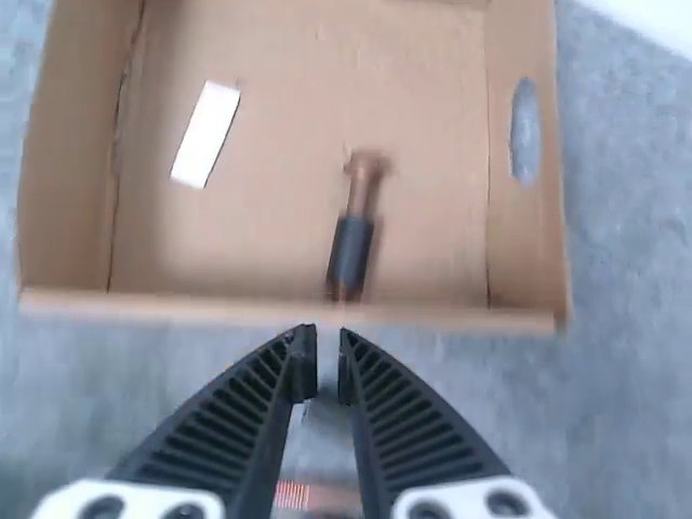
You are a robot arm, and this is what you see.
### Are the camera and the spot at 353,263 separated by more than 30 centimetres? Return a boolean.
false

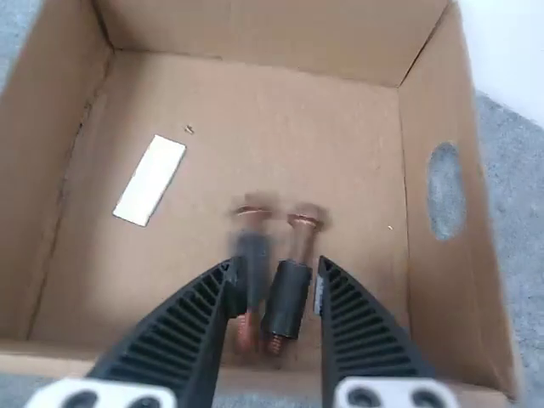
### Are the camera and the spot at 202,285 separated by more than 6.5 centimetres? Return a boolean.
true

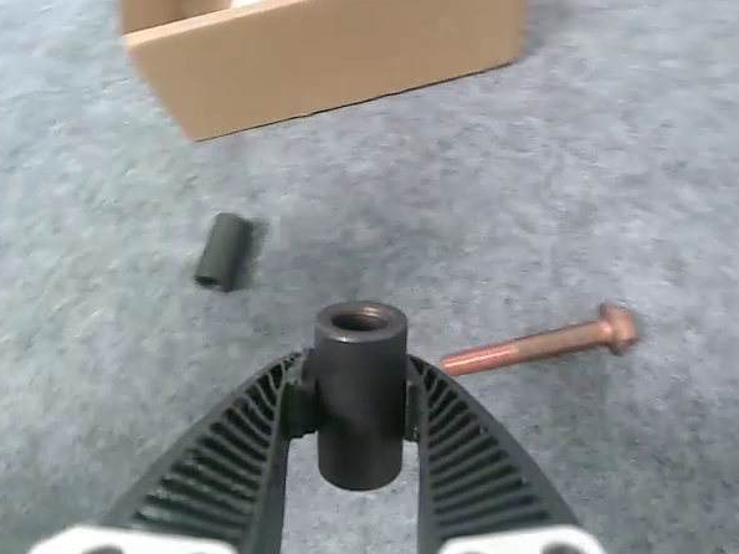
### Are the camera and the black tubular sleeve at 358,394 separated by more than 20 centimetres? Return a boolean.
false

